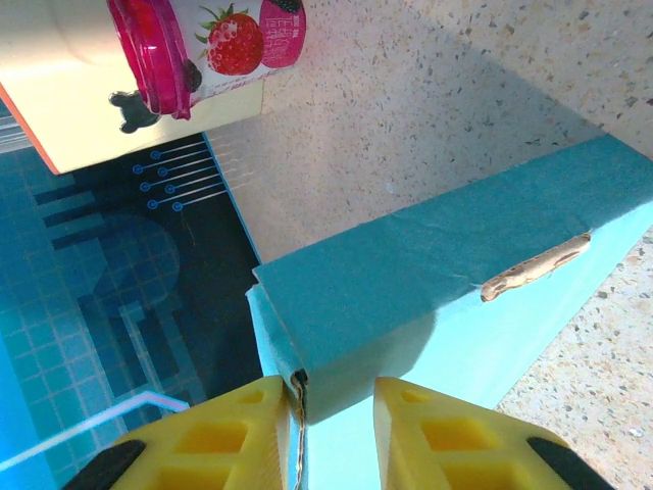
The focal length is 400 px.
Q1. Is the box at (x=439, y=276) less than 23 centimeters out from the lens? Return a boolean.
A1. True

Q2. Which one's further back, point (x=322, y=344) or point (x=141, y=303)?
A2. Point (x=141, y=303).

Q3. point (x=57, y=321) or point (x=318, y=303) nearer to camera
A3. Point (x=318, y=303).

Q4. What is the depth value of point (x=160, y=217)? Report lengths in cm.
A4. Approx. 72.1 centimeters.

